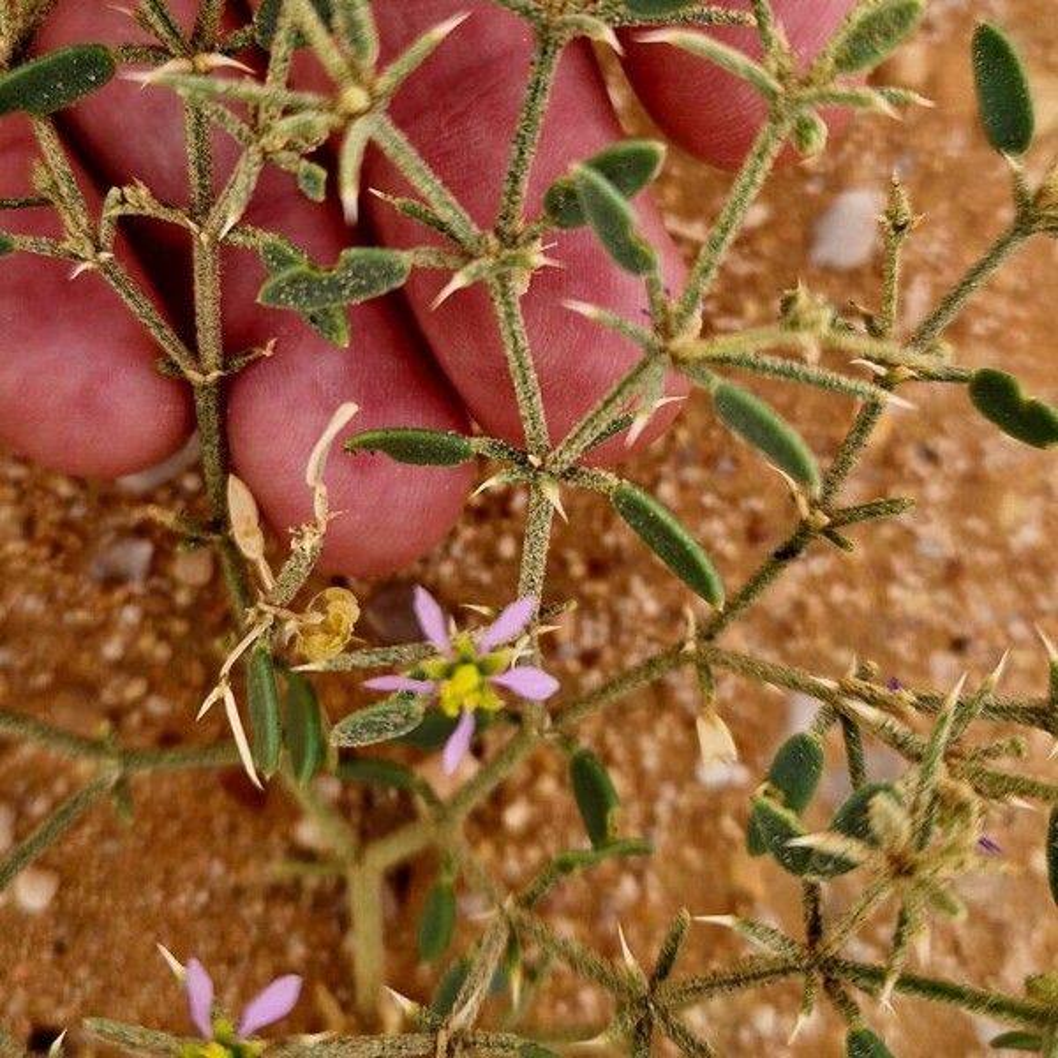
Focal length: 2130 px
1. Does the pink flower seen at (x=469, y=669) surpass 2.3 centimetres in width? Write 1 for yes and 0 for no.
0
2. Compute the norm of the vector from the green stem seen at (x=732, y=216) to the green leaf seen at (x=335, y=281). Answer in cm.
2.7 centimetres
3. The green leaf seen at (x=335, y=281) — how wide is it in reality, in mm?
4 millimetres
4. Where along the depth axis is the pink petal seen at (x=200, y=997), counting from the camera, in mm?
156 millimetres.
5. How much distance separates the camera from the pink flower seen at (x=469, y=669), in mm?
155 millimetres.
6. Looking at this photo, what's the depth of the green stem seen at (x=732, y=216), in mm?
The camera is 137 millimetres from the green stem seen at (x=732, y=216).
